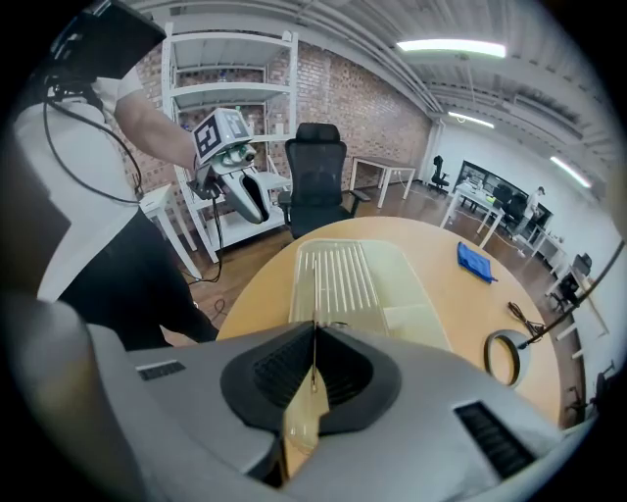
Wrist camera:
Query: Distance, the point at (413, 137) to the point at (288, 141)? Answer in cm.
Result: 420.5 cm.
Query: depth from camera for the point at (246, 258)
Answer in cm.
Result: 142.3 cm.
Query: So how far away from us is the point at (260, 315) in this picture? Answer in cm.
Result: 23.9 cm.
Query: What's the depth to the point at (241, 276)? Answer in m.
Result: 1.256 m.
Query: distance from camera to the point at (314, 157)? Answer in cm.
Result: 110.2 cm.
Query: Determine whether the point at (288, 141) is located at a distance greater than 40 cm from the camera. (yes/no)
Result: Yes.
